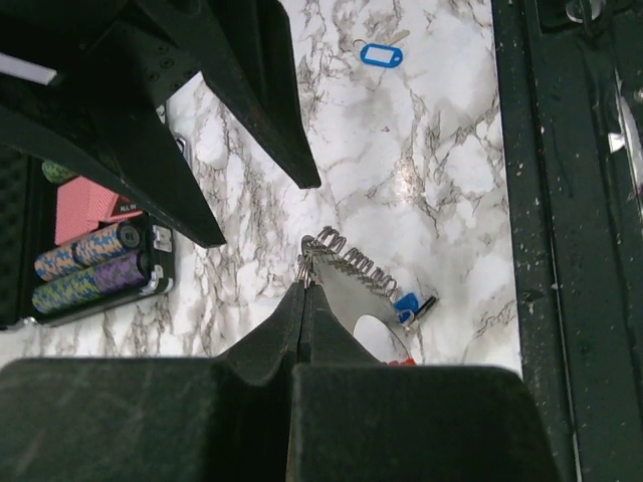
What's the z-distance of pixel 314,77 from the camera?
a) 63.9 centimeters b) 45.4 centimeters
b
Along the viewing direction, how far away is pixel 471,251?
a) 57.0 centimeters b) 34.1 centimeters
b
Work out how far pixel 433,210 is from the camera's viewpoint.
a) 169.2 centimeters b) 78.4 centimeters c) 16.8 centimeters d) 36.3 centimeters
d
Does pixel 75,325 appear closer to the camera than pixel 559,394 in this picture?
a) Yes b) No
b
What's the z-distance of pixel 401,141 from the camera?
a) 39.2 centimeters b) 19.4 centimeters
a
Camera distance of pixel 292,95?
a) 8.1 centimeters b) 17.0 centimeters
b
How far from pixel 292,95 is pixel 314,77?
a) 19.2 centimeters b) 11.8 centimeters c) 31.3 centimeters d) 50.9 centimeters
c
